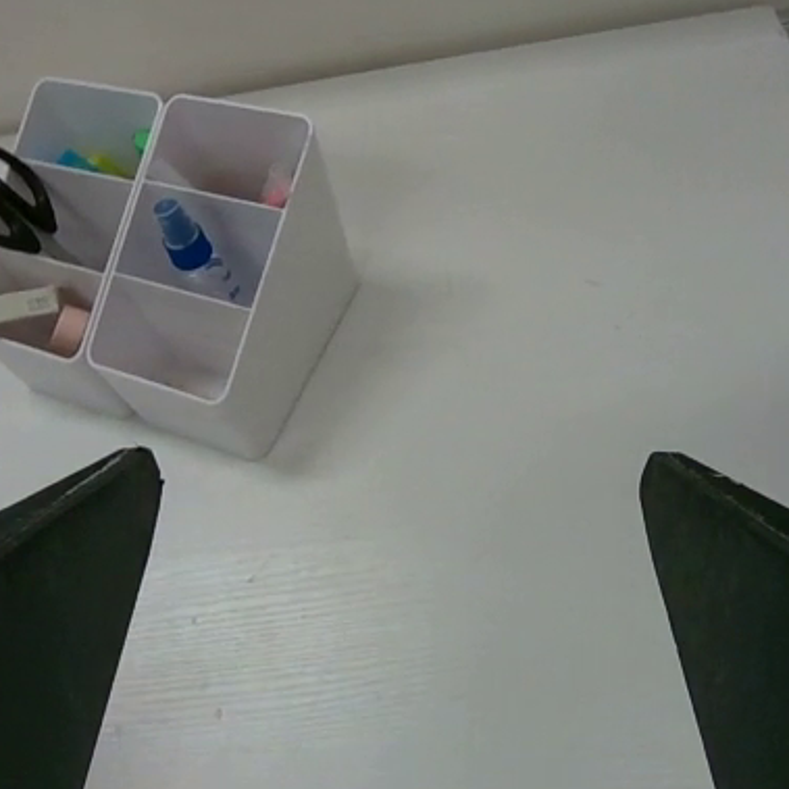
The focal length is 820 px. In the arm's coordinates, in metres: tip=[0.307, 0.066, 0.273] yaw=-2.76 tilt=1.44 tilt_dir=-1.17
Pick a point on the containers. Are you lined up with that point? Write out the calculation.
Containers: pixel (325, 265)
Going straight down, the gripper lands at: (499, 723)
Error right in the picture ≈ -0.082 m
Error up in the picture ≈ 0.241 m
Picture right, in the arm's axes = (cos(yaw), sin(yaw)) = (cos(-2.76), sin(-2.76)) = (-0.928, -0.372)
Picture up, in the arm's axes = (-sin(yaw), cos(yaw)) = (0.372, -0.928)
Move = error right * picture right + error up * picture up = -0.082 * (-0.928, -0.372) + 0.241 * (0.372, -0.928) = (0.166, -0.193) m
New position = tip + move = (0.307, 0.066) + (0.166, -0.193) = (0.473, -0.127) m
Length of the move = sqrt(0.166^2 + (-0.193)^2) = 0.255 m
Lined up (within 0.02 m)? 0.255 >= 0.02, so no
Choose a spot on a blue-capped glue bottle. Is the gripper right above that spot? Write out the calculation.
Blue-capped glue bottle: pixel (184, 240)
Going straight down, the gripper lands at: (499, 723)
Error right in the picture ≈ -0.140 m
Error up in the picture ≈ 0.217 m
Picture right, in the arm's axes = (cos(yaw), sin(yaw)) = (cos(-2.76), sin(-2.76)) = (-0.928, -0.372)
Picture up, in the arm's axes = (-sin(yaw), cos(yaw)) = (0.372, -0.928)
Move = error right * picture right + error up * picture up = -0.140 * (-0.928, -0.372) + 0.217 * (0.372, -0.928) = (0.211, -0.149) m
New position = tip + move = (0.307, 0.066) + (0.211, -0.149) = (0.518, -0.083) m
Length of the move = sqrt(0.211^2 + (-0.149)^2) = 0.258 m
Lined up (within 0.02 m)? 0.258 >= 0.02, so no
